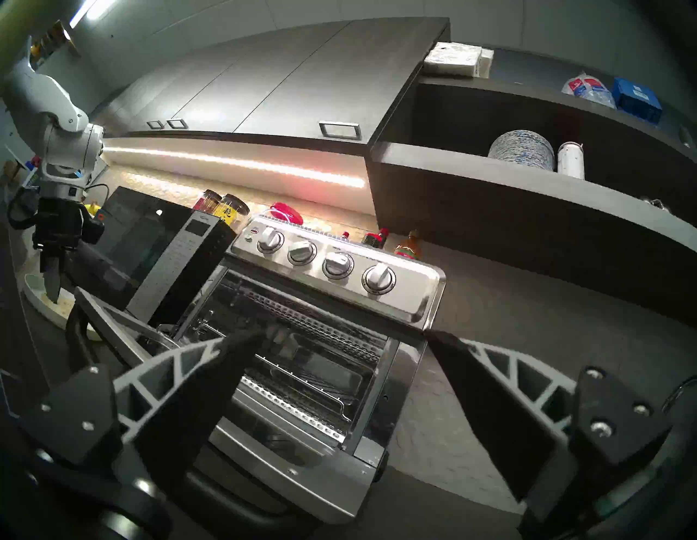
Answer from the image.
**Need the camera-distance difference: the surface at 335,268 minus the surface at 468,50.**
-35.0 centimeters

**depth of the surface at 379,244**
65.4 centimeters

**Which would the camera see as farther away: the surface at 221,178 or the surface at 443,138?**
the surface at 221,178

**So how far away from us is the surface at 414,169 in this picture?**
60.0 centimeters

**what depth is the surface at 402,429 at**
60.5 centimeters

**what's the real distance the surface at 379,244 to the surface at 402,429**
45.7 centimeters

